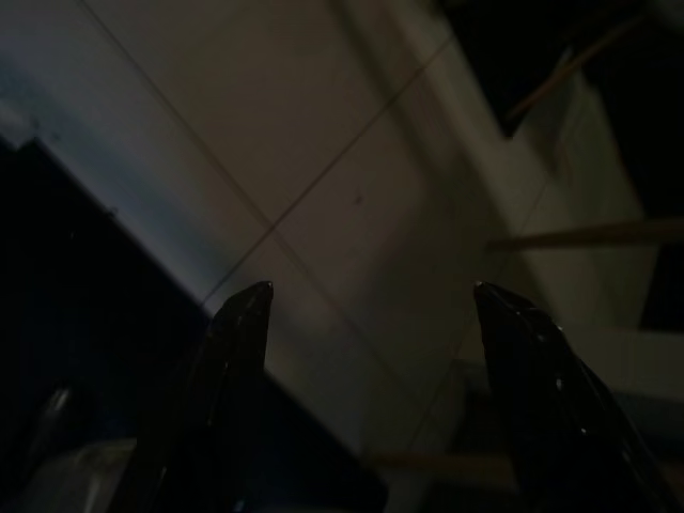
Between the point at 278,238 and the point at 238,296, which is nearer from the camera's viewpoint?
the point at 238,296

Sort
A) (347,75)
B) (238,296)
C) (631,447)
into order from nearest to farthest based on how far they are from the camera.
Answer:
1. (631,447)
2. (238,296)
3. (347,75)

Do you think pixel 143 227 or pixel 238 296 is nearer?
pixel 238 296

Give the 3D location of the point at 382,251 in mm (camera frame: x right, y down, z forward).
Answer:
(77, -4, 932)

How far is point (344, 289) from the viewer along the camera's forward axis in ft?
2.826

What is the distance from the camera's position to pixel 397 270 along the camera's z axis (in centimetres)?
96.1

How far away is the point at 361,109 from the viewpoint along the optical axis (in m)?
0.916

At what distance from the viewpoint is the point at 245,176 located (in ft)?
2.435

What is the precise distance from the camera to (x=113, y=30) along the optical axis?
0.615 metres

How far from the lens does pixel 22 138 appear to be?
53.4 cm

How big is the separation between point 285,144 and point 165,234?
285 millimetres

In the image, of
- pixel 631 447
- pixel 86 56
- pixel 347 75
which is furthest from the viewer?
pixel 347 75

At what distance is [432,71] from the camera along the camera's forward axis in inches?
42.63

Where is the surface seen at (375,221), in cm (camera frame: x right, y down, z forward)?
(6.3, -6.8, 92.2)

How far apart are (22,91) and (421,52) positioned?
841mm

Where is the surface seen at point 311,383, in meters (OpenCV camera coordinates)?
(-0.064, 0.240, 0.800)

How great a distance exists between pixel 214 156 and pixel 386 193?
1.271 ft

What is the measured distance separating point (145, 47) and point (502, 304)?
71.8 cm

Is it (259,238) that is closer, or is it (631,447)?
(631,447)

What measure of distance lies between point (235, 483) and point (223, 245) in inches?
25.73

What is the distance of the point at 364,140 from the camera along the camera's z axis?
0.915 metres

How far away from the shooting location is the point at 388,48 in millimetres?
979

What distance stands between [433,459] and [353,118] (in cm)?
67.6
